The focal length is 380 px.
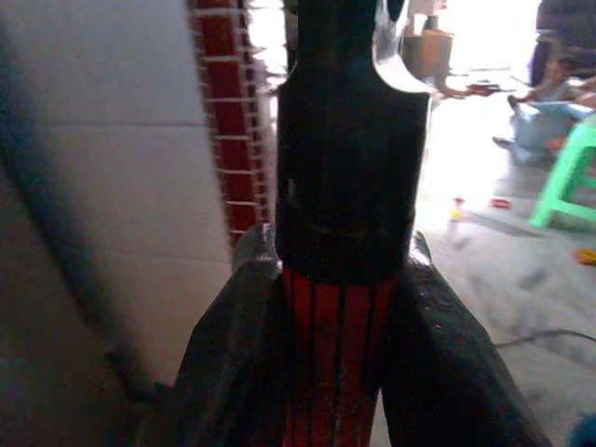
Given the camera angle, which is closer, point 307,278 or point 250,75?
point 307,278

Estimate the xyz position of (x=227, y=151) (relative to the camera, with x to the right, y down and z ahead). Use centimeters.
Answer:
(-9.9, -9.5, 51.3)

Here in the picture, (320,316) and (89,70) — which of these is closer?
(320,316)

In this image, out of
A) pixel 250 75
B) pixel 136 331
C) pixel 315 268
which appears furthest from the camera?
pixel 136 331

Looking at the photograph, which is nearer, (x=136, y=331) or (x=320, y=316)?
(x=320, y=316)

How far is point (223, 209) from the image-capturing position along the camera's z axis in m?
0.568

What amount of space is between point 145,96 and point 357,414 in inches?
20.41

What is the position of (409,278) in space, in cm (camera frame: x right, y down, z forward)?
(1.9, 1.0, 6.7)

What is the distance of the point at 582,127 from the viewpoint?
1.320 metres

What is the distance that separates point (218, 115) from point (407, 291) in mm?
465

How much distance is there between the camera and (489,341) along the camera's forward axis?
60 millimetres

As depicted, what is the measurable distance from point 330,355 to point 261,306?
0.017m

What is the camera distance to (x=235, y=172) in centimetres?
52.8

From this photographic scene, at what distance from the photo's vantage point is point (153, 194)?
23.19 inches

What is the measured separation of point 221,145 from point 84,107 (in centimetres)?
20.9

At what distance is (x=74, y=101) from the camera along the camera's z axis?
0.534 metres

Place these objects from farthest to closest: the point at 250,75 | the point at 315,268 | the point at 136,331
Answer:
the point at 136,331, the point at 250,75, the point at 315,268

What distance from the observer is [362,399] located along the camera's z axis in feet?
0.249

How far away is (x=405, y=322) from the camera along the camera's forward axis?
0.064 metres

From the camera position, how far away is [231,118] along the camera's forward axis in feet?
1.599

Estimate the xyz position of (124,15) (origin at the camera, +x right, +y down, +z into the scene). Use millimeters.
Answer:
(-210, -245, 448)

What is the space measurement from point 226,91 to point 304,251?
45.1 centimetres
